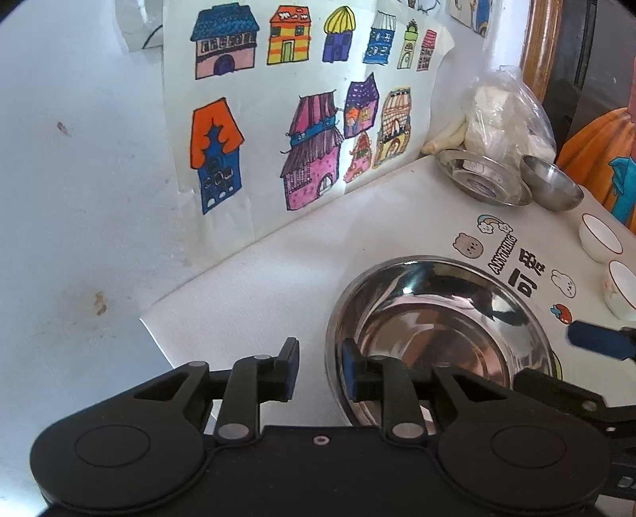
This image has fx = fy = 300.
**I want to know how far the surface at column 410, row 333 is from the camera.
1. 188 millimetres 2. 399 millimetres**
1.

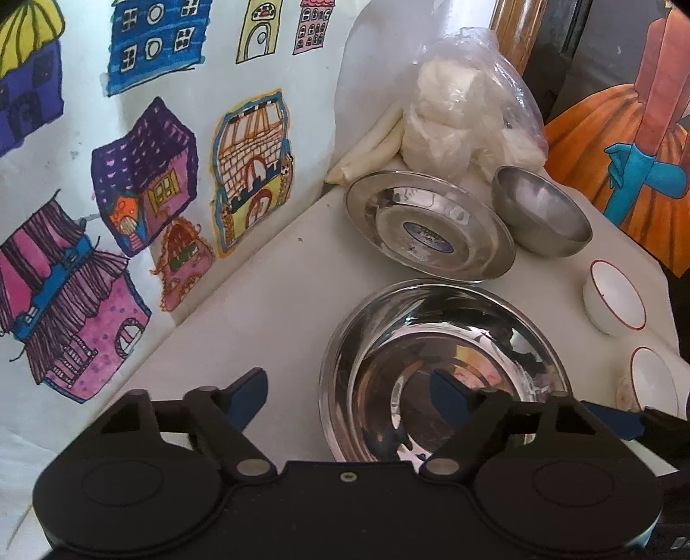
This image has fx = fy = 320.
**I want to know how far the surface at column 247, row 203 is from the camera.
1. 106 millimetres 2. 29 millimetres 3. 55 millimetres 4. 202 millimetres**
4.

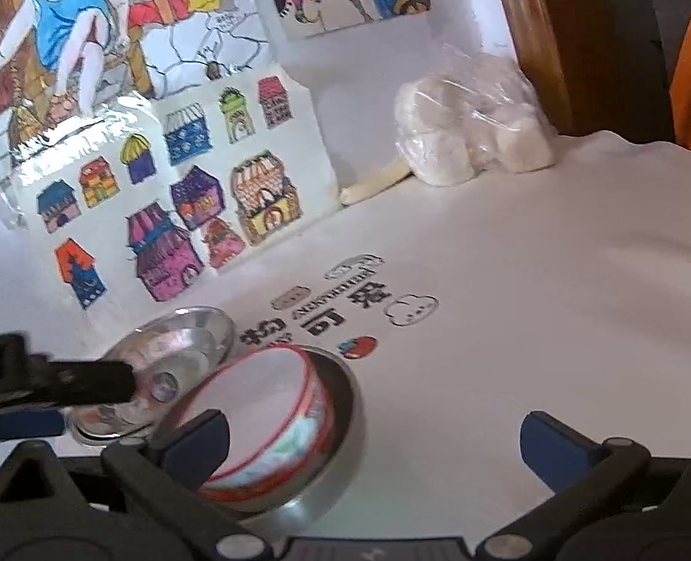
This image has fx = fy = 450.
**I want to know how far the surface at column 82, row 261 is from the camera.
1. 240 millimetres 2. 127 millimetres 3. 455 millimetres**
3.

